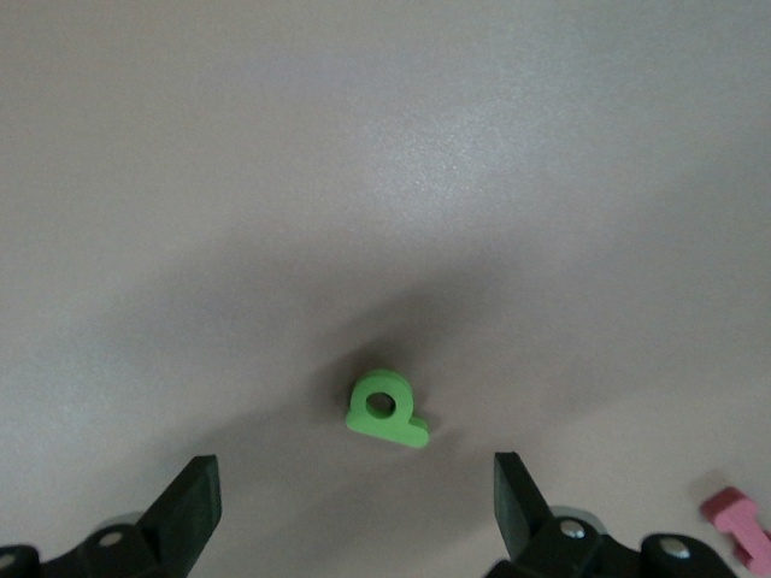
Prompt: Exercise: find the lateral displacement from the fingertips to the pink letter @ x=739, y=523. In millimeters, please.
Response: Right: 149 millimeters.

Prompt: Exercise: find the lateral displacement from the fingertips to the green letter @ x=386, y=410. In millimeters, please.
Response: Right: 10 millimeters.

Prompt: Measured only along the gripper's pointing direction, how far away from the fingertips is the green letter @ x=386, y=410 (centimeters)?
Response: 2.2 centimeters.

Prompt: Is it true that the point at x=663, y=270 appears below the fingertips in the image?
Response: No.

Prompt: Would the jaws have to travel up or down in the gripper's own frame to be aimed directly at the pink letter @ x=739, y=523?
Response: Down.

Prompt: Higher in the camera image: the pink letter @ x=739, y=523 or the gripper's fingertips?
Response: The gripper's fingertips.

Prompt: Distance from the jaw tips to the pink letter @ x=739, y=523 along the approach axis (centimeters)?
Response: 1.3 centimeters.

